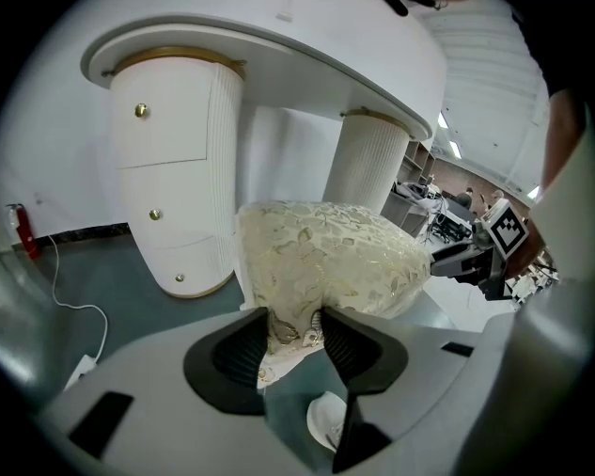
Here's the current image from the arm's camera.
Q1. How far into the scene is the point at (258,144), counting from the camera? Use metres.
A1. 0.578

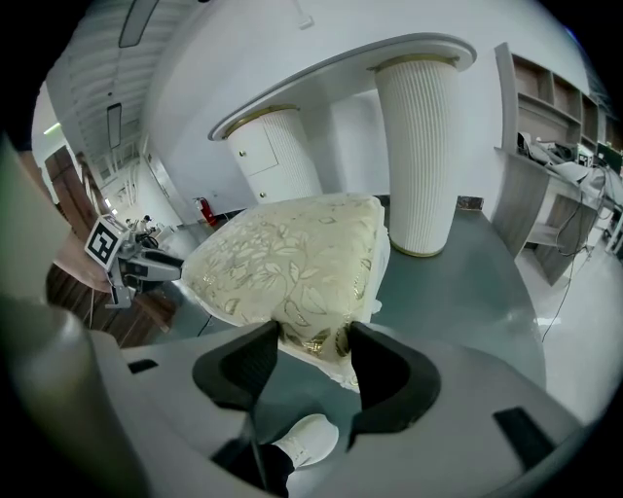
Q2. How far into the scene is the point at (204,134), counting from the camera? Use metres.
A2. 1.059

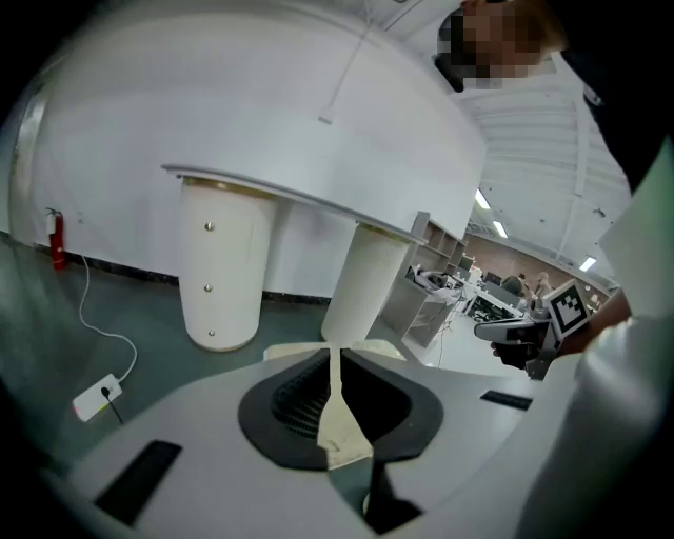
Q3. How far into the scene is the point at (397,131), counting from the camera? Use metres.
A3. 0.893

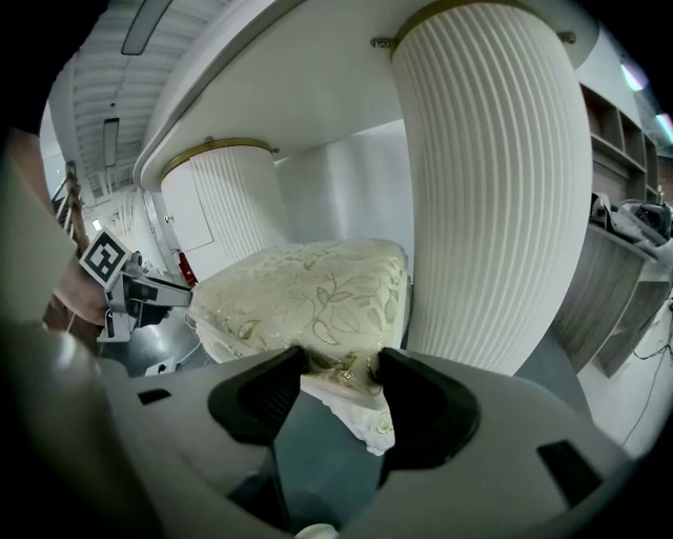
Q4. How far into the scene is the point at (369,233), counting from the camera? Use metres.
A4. 0.658

